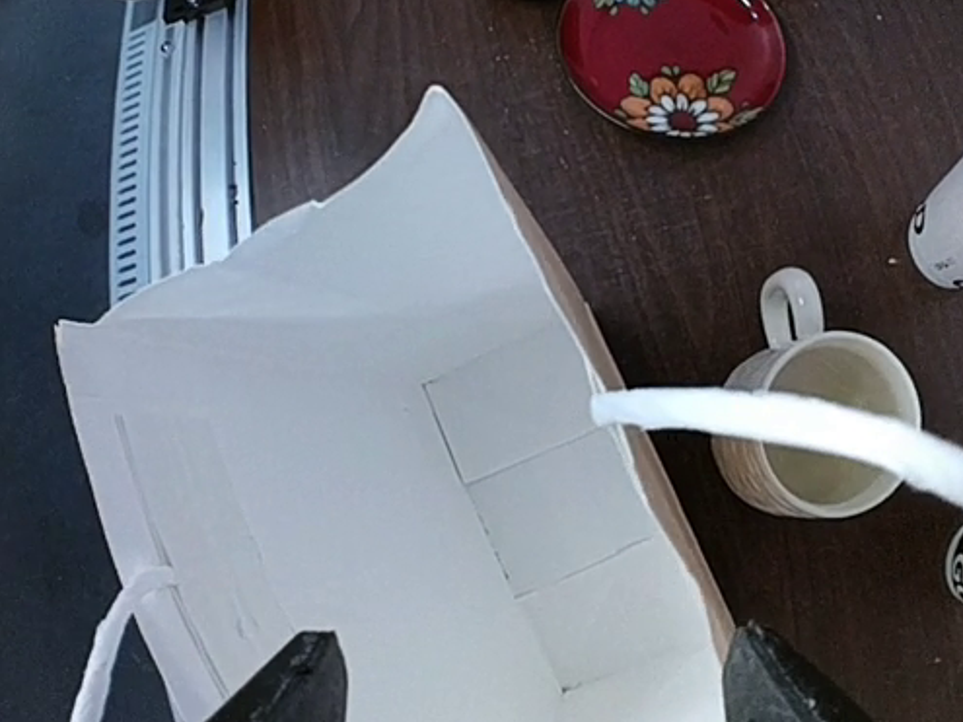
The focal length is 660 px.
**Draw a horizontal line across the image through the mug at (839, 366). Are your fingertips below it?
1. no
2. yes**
2. yes

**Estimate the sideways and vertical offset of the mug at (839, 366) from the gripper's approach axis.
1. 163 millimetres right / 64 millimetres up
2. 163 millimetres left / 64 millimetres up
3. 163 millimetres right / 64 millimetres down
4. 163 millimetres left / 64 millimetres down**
3. 163 millimetres right / 64 millimetres down

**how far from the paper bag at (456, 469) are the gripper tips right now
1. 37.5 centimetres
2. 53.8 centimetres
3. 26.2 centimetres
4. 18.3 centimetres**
3. 26.2 centimetres

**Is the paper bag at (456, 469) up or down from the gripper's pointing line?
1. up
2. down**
2. down

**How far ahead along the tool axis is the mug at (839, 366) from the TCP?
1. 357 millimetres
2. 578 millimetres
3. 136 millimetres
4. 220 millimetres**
4. 220 millimetres

